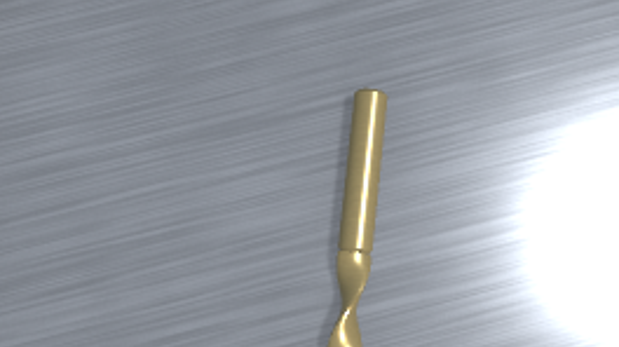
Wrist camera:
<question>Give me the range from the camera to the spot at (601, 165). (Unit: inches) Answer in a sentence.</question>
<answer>I'd say 9.7 in.</answer>
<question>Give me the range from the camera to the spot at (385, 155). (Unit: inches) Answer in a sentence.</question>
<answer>I'd say 9.8 in.</answer>
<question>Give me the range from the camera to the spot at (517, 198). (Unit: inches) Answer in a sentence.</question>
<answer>I'd say 9.7 in.</answer>
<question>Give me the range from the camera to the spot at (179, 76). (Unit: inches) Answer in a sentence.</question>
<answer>I'd say 9.9 in.</answer>
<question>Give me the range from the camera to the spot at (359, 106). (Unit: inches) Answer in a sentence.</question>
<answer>I'd say 9.5 in.</answer>
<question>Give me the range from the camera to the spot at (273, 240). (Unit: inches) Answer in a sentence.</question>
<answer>I'd say 9.6 in.</answer>
